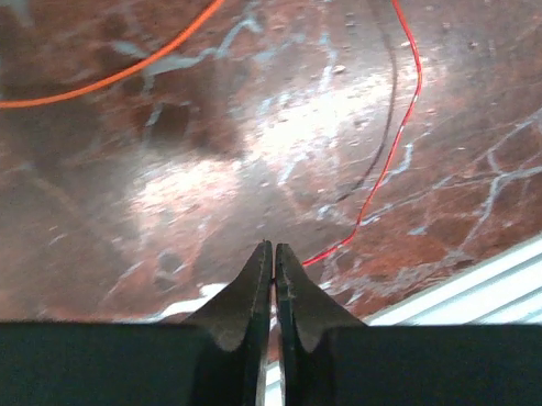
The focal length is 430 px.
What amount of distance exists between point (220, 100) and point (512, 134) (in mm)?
142

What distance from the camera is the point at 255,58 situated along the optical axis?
160 millimetres

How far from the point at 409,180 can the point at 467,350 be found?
0.181 meters

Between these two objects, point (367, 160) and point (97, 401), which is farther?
point (367, 160)

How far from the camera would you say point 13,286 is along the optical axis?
0.186 metres

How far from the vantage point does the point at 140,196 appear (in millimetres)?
178

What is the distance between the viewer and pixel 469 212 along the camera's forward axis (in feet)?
0.735

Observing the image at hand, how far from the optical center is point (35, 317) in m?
0.196

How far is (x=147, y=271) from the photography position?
197 millimetres

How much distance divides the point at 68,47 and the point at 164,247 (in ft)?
0.294

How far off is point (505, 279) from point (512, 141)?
9.4 cm

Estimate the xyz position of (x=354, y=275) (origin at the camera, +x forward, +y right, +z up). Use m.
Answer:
(0.228, 0.044, -0.039)

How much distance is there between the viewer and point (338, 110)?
17.8 cm

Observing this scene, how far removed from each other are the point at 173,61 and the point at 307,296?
103 millimetres

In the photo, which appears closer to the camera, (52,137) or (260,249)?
(260,249)

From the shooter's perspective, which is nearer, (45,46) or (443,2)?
(45,46)

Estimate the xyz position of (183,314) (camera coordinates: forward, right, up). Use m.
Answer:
(0.214, -0.044, -0.055)

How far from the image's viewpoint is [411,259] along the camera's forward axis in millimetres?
231

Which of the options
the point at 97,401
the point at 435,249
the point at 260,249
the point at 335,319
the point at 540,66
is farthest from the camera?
the point at 435,249

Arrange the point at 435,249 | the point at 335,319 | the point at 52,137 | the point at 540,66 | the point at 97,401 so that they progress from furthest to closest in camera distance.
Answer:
the point at 435,249, the point at 540,66, the point at 52,137, the point at 335,319, the point at 97,401

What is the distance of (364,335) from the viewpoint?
0.034 m

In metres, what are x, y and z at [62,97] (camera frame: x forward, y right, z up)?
(0.152, -0.074, 0.038)

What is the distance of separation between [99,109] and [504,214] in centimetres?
20.7
